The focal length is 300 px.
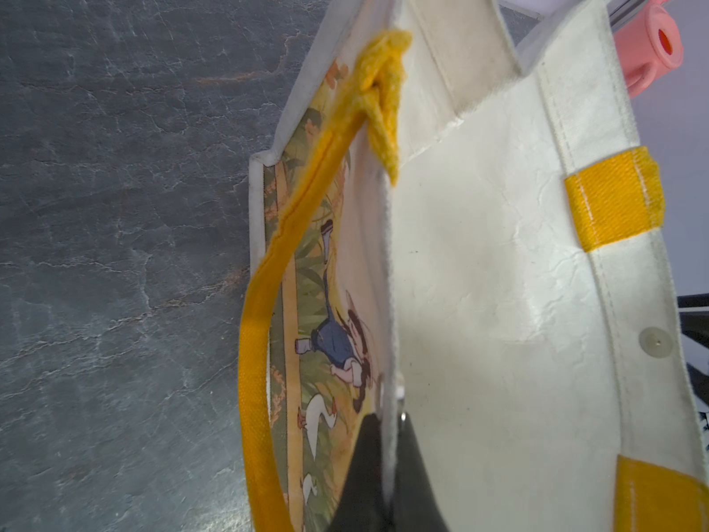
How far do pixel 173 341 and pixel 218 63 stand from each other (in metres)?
0.237

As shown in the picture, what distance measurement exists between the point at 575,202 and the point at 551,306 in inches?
2.59

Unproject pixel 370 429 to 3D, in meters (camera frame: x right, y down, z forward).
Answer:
(0.005, 0.043, 0.085)

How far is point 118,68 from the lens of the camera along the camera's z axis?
0.258 metres

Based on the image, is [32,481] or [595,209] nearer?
[595,209]

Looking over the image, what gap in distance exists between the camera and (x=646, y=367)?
0.562 ft

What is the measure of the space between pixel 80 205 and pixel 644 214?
0.382 m

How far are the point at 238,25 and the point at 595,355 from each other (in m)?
0.406

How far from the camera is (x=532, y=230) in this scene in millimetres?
190

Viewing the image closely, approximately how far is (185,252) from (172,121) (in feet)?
0.353

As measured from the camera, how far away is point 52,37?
9.66 inches

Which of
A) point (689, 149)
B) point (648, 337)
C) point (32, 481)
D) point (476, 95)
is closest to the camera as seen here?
point (476, 95)

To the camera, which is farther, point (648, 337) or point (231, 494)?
point (231, 494)

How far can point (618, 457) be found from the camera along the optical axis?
17.9cm

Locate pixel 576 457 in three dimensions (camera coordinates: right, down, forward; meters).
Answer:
(0.146, 0.117, 0.186)

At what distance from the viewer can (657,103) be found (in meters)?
0.501

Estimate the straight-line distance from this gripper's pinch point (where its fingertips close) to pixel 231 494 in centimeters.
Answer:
21.5

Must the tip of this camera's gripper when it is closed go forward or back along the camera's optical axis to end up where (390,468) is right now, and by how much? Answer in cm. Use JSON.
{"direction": "back", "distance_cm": 2.5}

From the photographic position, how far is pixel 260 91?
297 mm

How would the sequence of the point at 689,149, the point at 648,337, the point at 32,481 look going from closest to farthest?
the point at 648,337, the point at 32,481, the point at 689,149

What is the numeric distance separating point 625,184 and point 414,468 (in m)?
0.195

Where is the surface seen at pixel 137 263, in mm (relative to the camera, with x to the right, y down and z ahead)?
(-166, -2, 243)

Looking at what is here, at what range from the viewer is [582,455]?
0.185 meters

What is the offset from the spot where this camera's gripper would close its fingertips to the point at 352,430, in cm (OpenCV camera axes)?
(-0.8, 0.7, 1.6)

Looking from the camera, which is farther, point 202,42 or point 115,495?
point 202,42

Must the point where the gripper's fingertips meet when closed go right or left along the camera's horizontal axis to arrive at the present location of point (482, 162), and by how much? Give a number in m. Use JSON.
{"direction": "right", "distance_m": 0.073}

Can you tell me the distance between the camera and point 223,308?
0.259 metres
